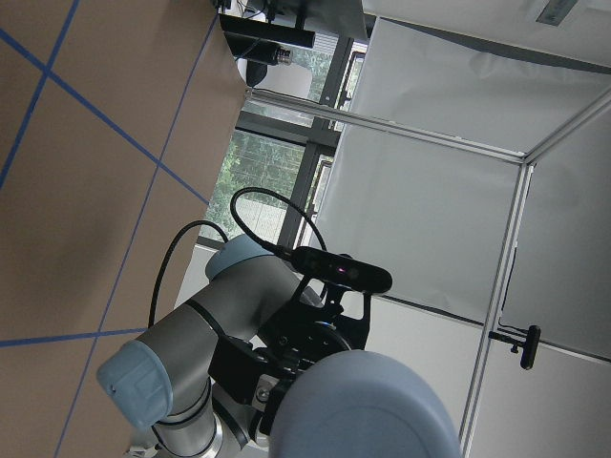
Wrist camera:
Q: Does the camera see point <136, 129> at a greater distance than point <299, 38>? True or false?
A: false
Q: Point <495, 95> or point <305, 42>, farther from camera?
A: point <495, 95>
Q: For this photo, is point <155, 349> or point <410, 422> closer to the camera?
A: point <410, 422>
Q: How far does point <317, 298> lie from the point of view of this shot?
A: around 46.6 centimeters
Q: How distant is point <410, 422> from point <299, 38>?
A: around 110.0 centimeters
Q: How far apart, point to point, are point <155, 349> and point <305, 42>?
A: around 95.2 centimeters
